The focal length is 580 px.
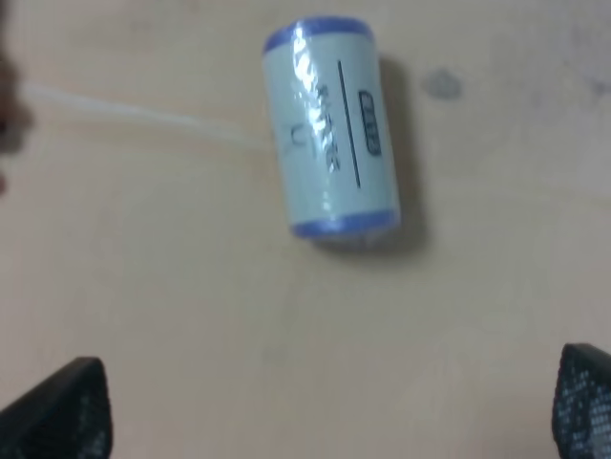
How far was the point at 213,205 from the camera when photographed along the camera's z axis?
1.246ft

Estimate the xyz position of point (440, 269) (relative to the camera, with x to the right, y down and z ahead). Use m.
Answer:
(0.085, 0.025, 0.371)

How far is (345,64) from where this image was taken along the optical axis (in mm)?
313

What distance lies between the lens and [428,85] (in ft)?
1.227

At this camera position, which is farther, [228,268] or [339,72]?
[228,268]

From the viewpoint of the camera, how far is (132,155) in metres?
0.383

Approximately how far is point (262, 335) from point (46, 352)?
14.1cm

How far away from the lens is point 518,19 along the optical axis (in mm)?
371

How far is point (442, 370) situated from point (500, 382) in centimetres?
3.6

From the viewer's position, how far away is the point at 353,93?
314 mm

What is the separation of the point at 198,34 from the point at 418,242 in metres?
0.197

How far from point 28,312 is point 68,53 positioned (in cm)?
17.2

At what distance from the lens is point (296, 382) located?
1.225 ft

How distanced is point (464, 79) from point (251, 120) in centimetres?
13.9

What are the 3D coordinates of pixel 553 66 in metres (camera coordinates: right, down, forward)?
(0.155, -0.103, 0.370)

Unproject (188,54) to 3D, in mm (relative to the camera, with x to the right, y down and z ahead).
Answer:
(-78, -115, 383)

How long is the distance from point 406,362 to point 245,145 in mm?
173

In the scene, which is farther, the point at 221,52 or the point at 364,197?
the point at 221,52

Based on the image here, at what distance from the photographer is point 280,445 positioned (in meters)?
0.373

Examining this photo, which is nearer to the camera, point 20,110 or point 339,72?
point 339,72

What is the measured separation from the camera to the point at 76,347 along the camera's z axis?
0.381 meters
